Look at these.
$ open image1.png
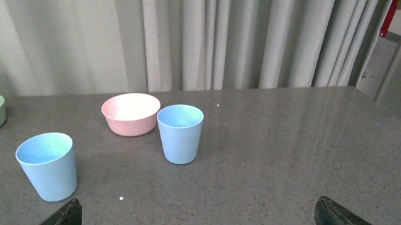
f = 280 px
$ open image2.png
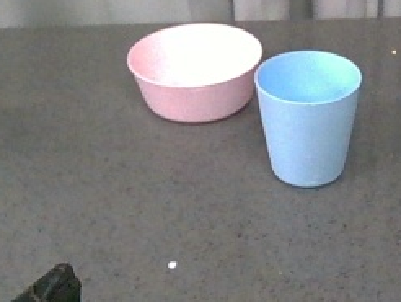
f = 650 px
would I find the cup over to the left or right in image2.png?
right
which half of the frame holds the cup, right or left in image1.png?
left
